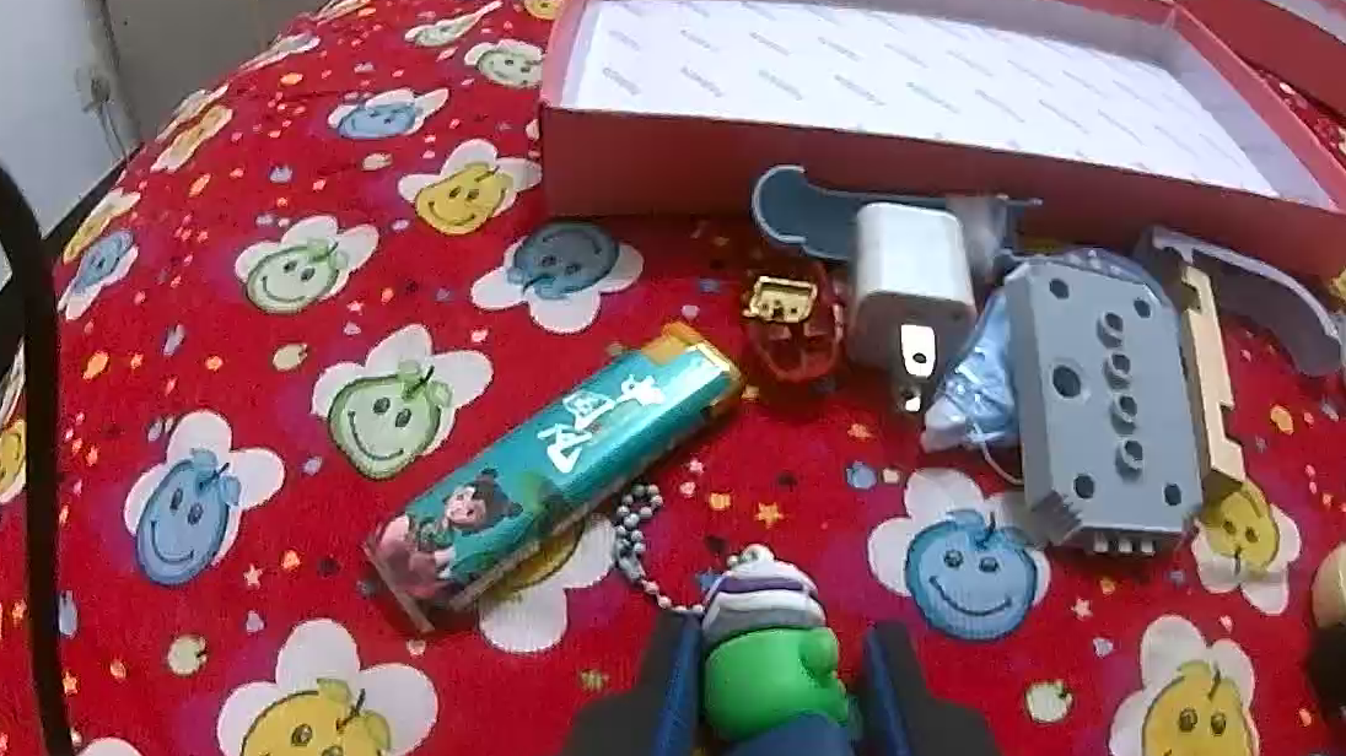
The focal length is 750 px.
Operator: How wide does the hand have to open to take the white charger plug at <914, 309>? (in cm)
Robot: 2.6 centimeters
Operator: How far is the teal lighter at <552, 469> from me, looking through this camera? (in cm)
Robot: 13.3 centimeters
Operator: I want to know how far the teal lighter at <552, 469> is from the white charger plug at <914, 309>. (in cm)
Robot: 7.9 centimeters
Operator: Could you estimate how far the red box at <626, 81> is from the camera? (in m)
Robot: 0.227 meters
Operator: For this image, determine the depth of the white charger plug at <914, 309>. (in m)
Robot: 0.152 meters
